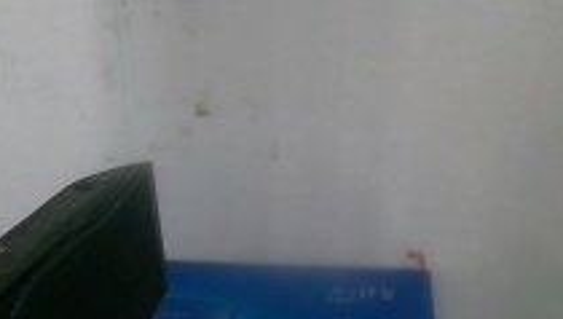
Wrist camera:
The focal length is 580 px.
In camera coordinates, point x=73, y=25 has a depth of 12 inches.
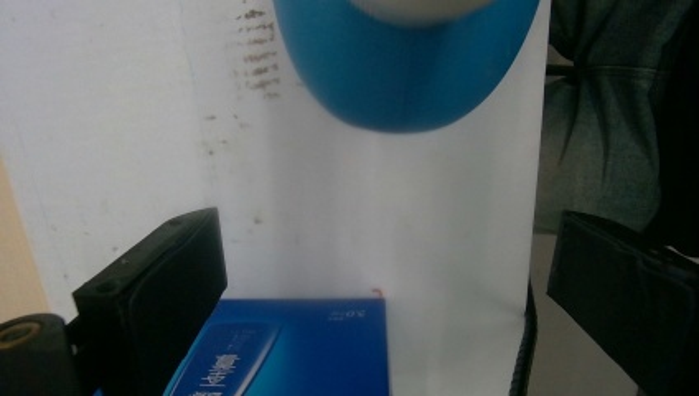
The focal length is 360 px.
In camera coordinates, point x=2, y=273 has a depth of 15 inches.
